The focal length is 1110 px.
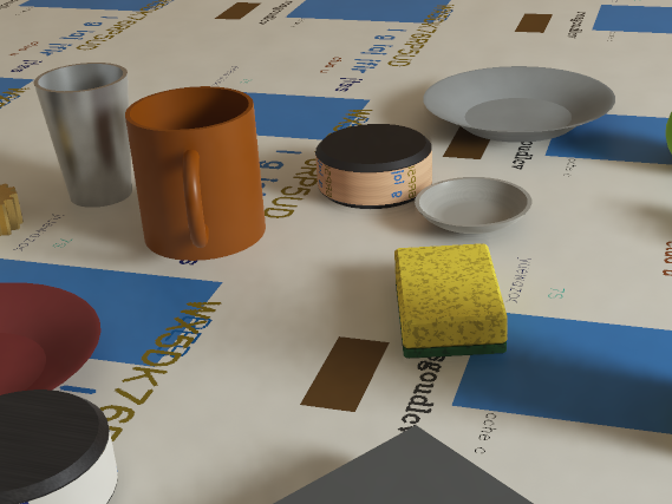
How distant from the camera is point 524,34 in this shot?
1.14 metres

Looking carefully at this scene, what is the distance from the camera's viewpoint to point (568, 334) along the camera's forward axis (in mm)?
628

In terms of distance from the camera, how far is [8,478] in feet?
1.60

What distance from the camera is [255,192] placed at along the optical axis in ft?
2.43

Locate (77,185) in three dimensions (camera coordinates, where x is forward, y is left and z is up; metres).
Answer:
(0.811, 0.187, 0.048)

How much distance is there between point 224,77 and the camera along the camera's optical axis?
1.07m

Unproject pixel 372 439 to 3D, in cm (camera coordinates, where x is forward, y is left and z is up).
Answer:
(55.3, -1.8, -9.4)

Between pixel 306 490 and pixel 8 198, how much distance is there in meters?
0.40

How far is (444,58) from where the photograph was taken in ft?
3.55

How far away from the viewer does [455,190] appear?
788mm

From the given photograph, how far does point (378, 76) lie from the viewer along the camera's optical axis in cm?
104.6

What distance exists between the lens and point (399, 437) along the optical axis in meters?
0.51

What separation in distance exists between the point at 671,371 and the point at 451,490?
0.18 metres

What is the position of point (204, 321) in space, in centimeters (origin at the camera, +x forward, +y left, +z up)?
(66.5, 7.8, -4.2)
